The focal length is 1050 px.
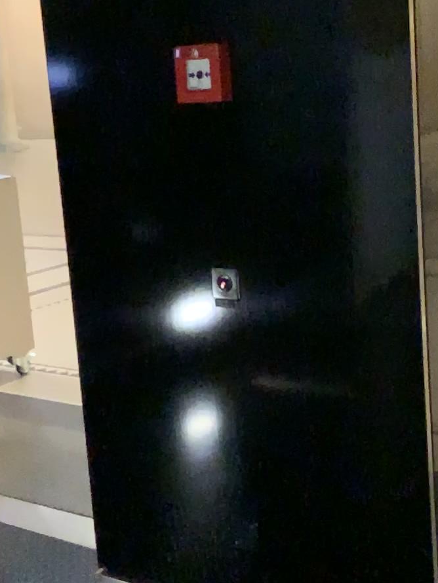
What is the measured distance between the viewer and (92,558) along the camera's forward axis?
3.22 metres

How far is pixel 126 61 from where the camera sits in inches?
101

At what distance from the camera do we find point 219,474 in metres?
2.70

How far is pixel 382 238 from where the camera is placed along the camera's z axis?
7.47 ft

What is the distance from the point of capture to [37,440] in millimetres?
4408

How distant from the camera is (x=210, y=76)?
2424 mm

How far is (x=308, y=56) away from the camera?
2275 millimetres

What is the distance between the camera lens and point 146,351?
2.76m

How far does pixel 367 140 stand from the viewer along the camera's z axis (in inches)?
87.8
